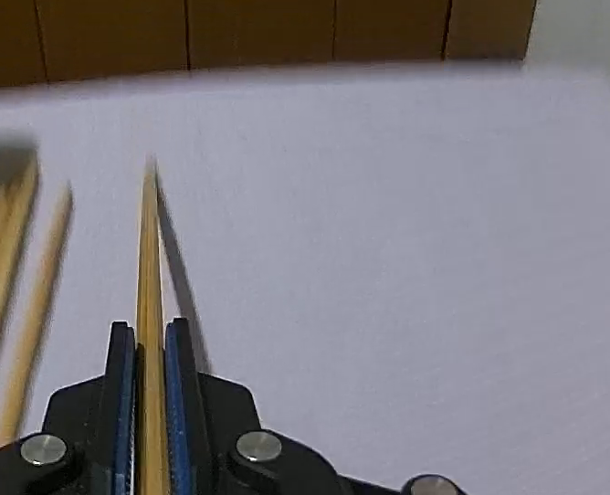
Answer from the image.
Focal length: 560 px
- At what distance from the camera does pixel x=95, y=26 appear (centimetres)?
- 128.4 centimetres.
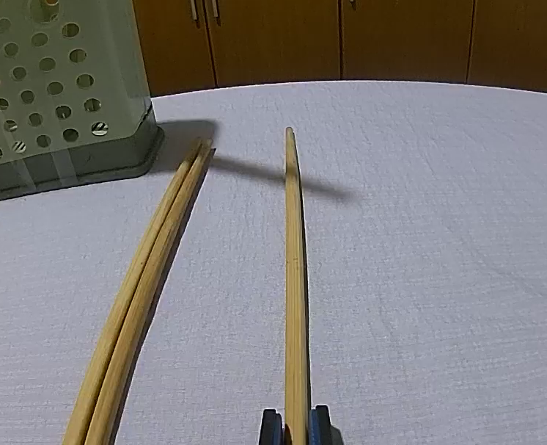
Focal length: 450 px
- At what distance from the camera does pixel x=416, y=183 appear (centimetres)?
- 22.3 centimetres.
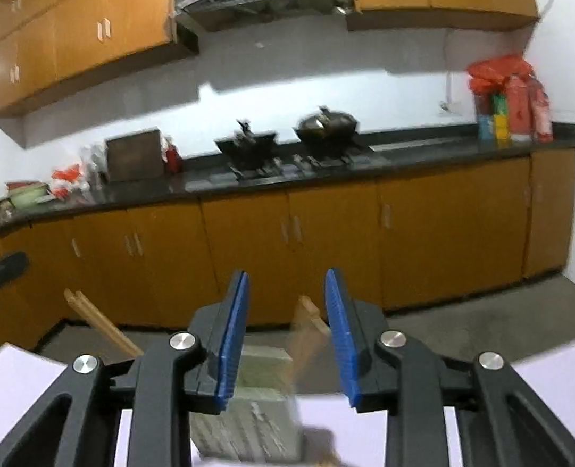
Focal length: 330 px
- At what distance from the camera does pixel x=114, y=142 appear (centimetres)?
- 187.5 centimetres.
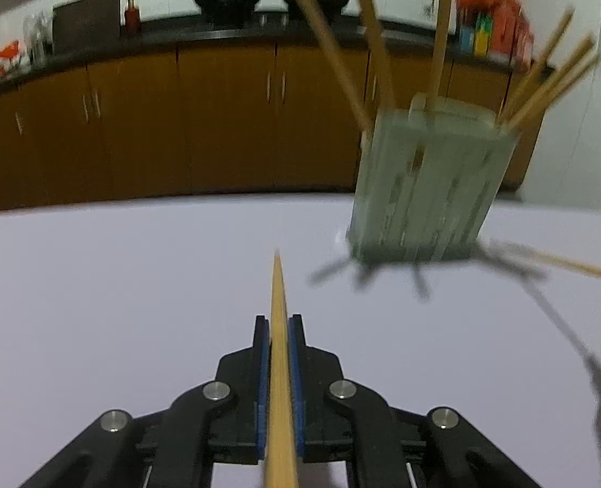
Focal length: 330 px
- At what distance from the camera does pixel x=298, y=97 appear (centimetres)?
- 127.4 centimetres.
